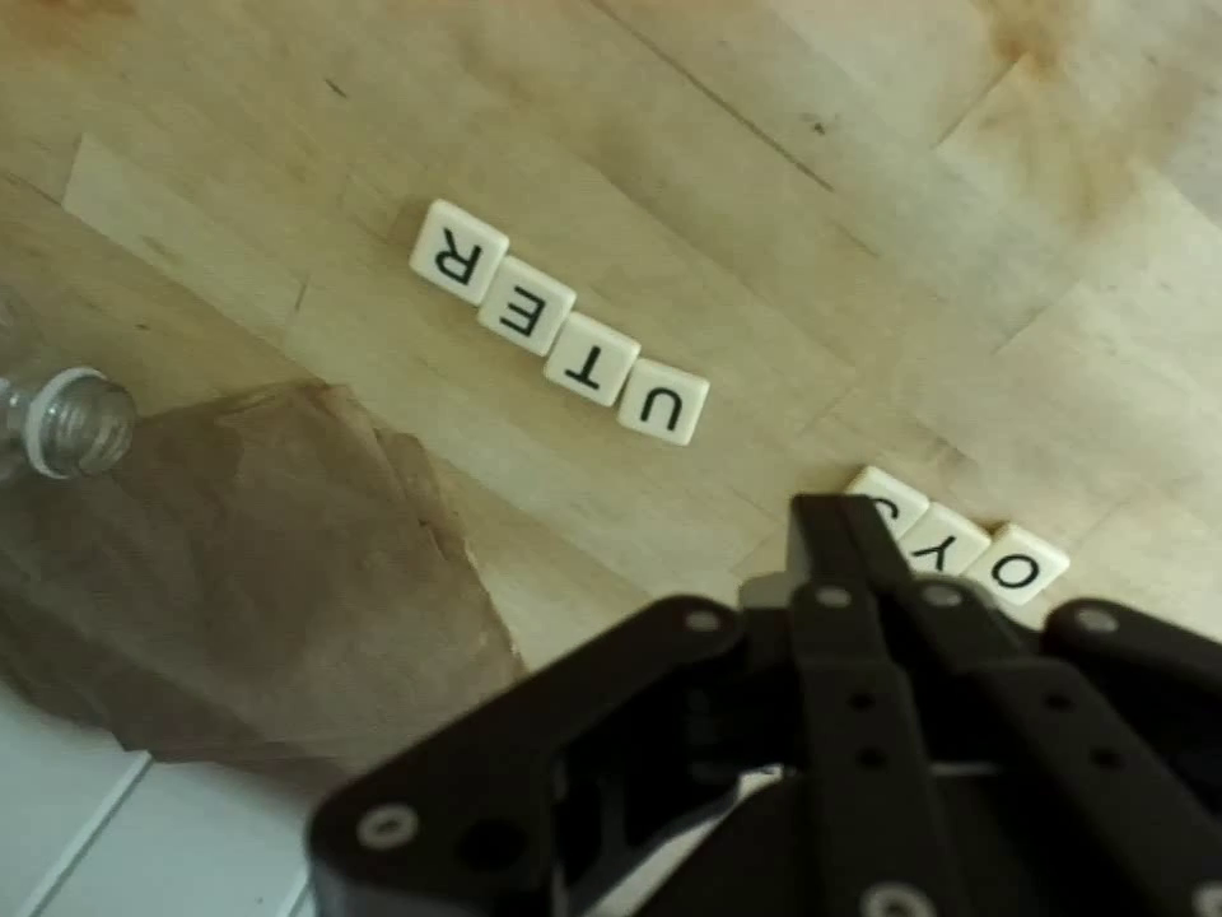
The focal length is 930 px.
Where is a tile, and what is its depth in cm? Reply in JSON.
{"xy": [462, 246], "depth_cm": 21.1}
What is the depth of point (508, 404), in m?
0.239
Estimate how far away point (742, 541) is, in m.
0.251
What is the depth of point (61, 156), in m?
0.221
